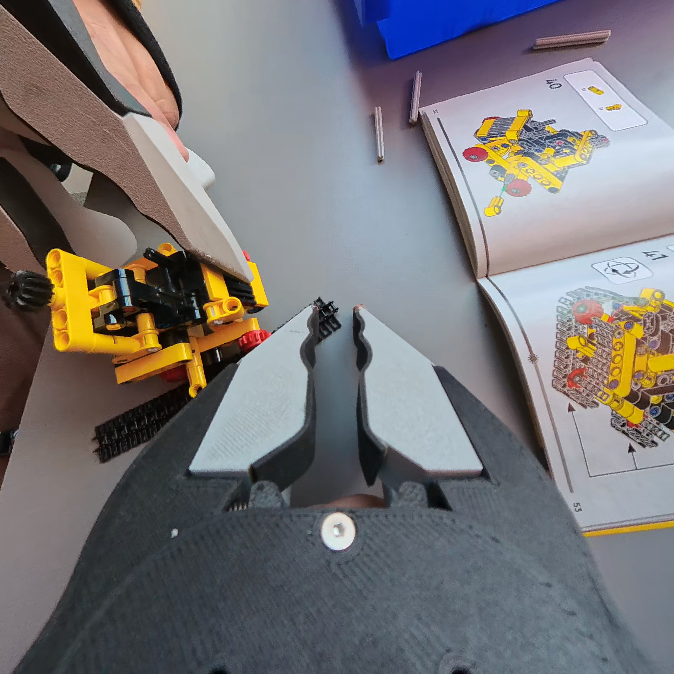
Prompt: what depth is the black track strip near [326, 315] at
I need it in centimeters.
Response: 15.7 cm

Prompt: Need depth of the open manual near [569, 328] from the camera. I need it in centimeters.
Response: 12.1 cm

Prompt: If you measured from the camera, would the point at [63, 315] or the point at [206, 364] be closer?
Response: the point at [63, 315]

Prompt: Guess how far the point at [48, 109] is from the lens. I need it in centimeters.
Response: 9.0 cm

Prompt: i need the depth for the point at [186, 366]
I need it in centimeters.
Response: 13.2 cm

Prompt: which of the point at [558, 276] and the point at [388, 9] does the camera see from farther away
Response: the point at [388, 9]

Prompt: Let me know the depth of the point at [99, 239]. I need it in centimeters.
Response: 15.2 cm

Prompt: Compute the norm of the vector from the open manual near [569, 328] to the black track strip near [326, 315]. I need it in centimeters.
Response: 11.2 cm

